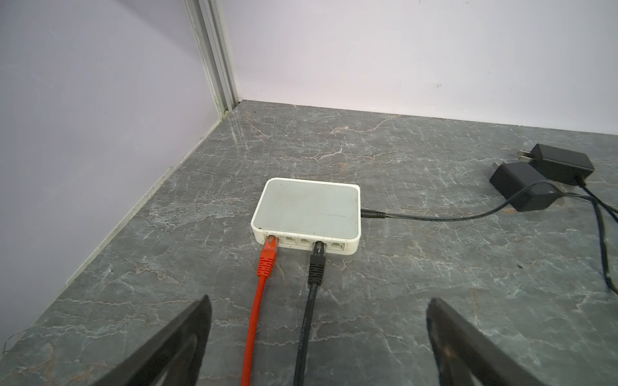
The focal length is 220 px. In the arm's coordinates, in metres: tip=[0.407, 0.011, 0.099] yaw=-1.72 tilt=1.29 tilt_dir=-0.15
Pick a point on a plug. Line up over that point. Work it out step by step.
Plug: pixel (565, 166)
Where the gripper would land: (311, 364)
Error right in the picture ~ 0.302 m
Error up in the picture ~ 0.168 m
Picture right, in the arm's axes = (cos(yaw), sin(yaw)) = (cos(-1.72), sin(-1.72)) = (-0.149, -0.989)
Picture up, in the arm's axes = (-sin(yaw), cos(yaw)) = (0.989, -0.149)
Move = error right * picture right + error up * picture up = 0.302 * (-0.149, -0.989) + 0.168 * (0.989, -0.149) = (0.121, -0.324) m
Target = tip + move = (0.407, 0.011) + (0.121, -0.324) = (0.528, -0.313) m
Length of the move = sqrt(0.121**2 + (-0.324)**2) = 0.346 m
Already lined up (within 0.02 m)? 0.346 >= 0.02, so no
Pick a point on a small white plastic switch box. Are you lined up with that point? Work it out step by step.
Small white plastic switch box: pixel (305, 212)
Where the gripper would land: (311, 364)
Error right in the picture ~ -0.004 m
Error up in the picture ~ 0.110 m
Picture right, in the arm's axes = (cos(yaw), sin(yaw)) = (cos(-1.72), sin(-1.72)) = (-0.149, -0.989)
Picture up, in the arm's axes = (-sin(yaw), cos(yaw)) = (0.989, -0.149)
Move = error right * picture right + error up * picture up = -0.004 * (-0.149, -0.989) + 0.110 * (0.989, -0.149) = (0.109, -0.012) m
Target = tip + move = (0.407, 0.011) + (0.109, -0.012) = (0.516, -0.001) m
Length of the move = sqrt(0.109**2 + (-0.012)**2) = 0.110 m
Lined up (within 0.02 m)? 0.110 >= 0.02, so no
